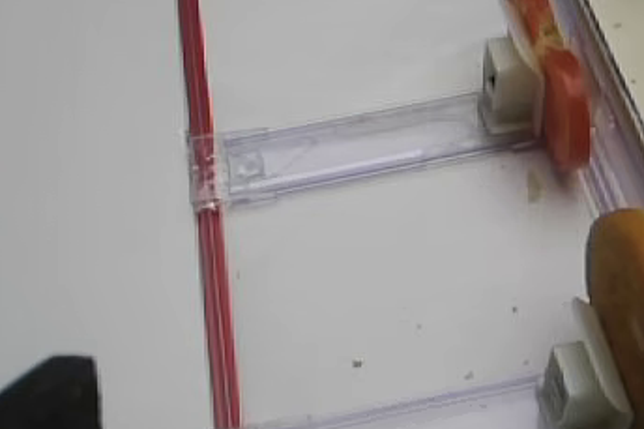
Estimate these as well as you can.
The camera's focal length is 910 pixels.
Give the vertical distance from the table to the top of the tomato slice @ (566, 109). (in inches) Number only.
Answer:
2.3
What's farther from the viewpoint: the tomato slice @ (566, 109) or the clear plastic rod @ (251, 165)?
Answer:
clear plastic rod
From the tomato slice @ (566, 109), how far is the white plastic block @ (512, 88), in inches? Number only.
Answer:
1.3
